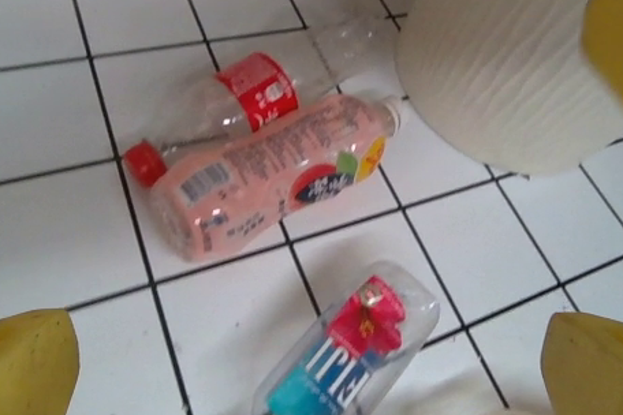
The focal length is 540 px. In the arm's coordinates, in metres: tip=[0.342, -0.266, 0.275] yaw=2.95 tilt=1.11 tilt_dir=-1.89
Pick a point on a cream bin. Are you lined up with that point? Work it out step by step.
Cream bin: at (523, 15)
Going straight down, the gripper lands: below the image
Offset right in the image ≈ 0.178 m
Offset up in the image ≈ 0.255 m
Image right, in the arm's axes = (cos(yaw), sin(yaw)) = (cos(2.95), sin(2.95)) = (-0.982, 0.190)
Image up, in the arm's axes = (-sin(yaw), cos(yaw)) = (-0.190, -0.982)
Move = offset right × image right + offset up × image up = 0.178 × (-0.982, 0.190) + 0.255 × (-0.190, -0.982) = (-0.223, -0.217) m
New position = tip + move = (0.342, -0.266) + (-0.223, -0.217) = (0.119, -0.483) m
Length of the move = √((-0.223)² + (-0.217)²) = 0.311 m
Lined up (within 0.02 m)? 0.311 ≥ 0.02, so no
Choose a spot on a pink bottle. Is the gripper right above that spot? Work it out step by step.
Pink bottle: at (264, 179)
Going straight down, the gripper lands: below the image
Offset right in the image ≈ 0.025 m
Offset up in the image ≈ 0.160 m
Image right, in the arm's axes = (cos(yaw), sin(yaw)) = (cos(2.95), sin(2.95)) = (-0.982, 0.190)
Image up, in the arm's axes = (-sin(yaw), cos(yaw)) = (-0.190, -0.982)
Move = offset right × image right + offset up × image up = 0.025 × (-0.982, 0.190) + 0.160 × (-0.190, -0.982) = (-0.055, -0.152) m
New position = tip + move = (0.342, -0.266) + (-0.055, -0.152) = (0.287, -0.418) m
Length of the move = √((-0.055)² + (-0.152)²) = 0.162 m
Lined up (within 0.02 m)? 0.162 ≥ 0.02, so no
